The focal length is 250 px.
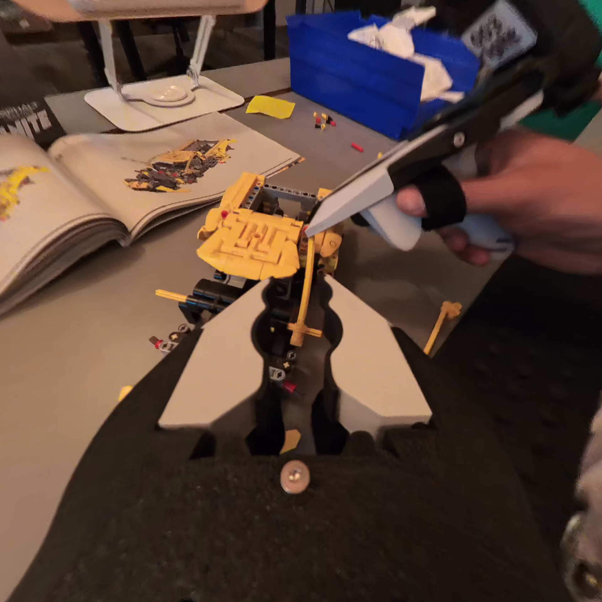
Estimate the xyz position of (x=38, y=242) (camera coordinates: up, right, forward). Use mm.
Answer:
(46, -208, 200)

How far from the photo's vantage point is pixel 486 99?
0.14 metres

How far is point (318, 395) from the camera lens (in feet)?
0.60

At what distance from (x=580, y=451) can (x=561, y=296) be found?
139mm

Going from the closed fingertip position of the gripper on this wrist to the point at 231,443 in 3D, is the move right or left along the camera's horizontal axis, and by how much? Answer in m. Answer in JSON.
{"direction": "left", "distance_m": 0.016}

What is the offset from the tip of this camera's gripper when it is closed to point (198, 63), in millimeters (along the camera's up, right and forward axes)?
(400, -179, 289)

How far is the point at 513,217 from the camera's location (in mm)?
154

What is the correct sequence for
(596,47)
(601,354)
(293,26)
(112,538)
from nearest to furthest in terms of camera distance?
(112,538) → (596,47) → (601,354) → (293,26)

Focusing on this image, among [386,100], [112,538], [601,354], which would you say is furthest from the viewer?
[386,100]

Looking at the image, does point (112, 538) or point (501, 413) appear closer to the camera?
point (112, 538)

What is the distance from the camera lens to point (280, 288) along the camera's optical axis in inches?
6.93

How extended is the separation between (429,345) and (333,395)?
17.0 cm

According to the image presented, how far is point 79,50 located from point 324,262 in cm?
377.3

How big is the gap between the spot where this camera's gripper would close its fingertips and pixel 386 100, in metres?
0.41

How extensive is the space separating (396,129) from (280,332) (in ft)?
1.40

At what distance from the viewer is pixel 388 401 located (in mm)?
68

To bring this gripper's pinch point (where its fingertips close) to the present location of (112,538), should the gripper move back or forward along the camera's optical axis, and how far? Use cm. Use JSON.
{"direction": "back", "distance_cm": 11.1}

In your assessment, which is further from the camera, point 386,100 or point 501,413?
point 386,100

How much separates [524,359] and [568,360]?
0.04 metres

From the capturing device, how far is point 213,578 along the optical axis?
1.50 inches

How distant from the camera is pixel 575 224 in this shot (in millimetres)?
144

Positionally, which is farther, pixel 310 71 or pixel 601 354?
pixel 310 71

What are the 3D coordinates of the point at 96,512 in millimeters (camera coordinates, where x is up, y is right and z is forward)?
(-40, -39, 48)

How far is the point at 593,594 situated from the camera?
116mm

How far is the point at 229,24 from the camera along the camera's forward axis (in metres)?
3.17

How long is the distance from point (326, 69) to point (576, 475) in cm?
59.7

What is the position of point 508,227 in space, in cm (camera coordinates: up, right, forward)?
(4.8, 13.6, 16.6)
